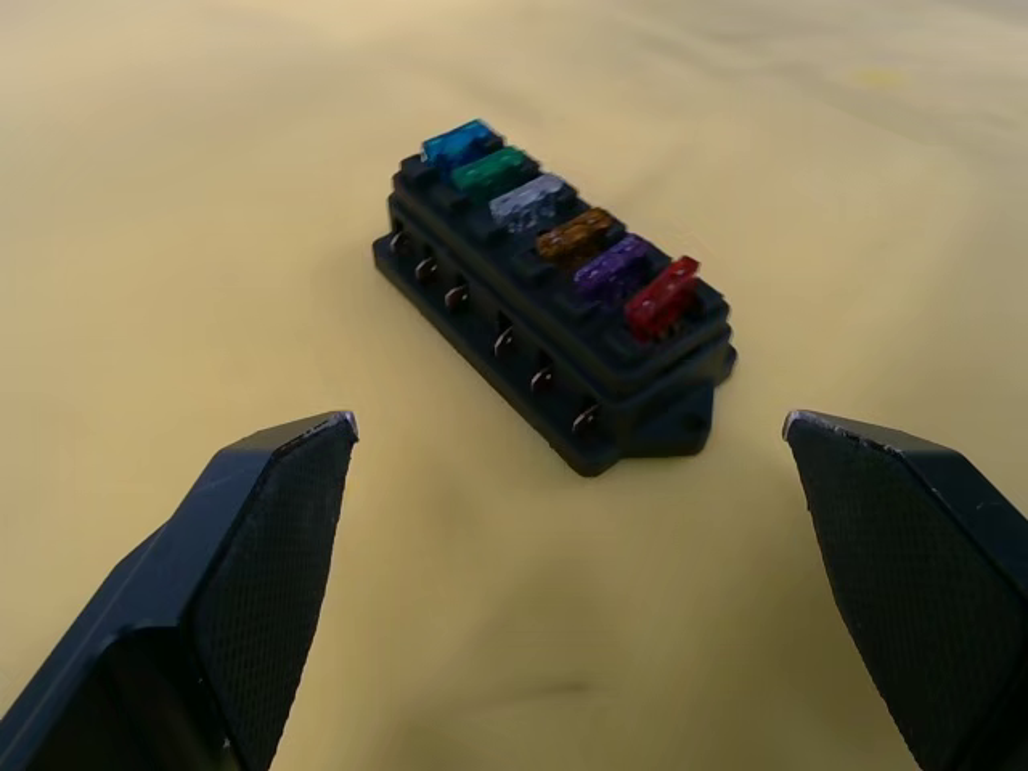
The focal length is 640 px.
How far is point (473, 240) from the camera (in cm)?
15.7
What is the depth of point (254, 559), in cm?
6.6
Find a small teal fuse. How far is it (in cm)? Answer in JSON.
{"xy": [461, 145], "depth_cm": 16.9}
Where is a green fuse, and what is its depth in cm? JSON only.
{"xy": [493, 175], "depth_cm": 16.3}
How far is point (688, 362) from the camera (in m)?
0.14
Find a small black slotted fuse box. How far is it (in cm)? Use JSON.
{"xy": [598, 333], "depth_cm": 13.7}
